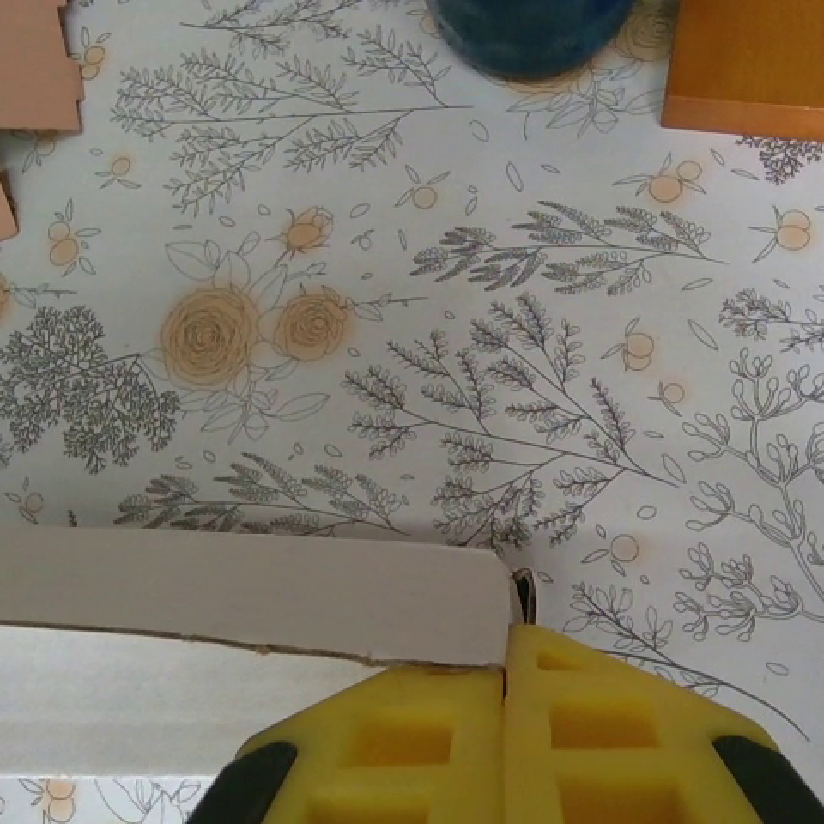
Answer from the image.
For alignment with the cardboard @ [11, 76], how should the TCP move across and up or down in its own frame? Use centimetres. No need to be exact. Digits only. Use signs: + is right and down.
[-20, -8]
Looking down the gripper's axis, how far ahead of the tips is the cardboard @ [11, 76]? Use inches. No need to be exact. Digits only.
9
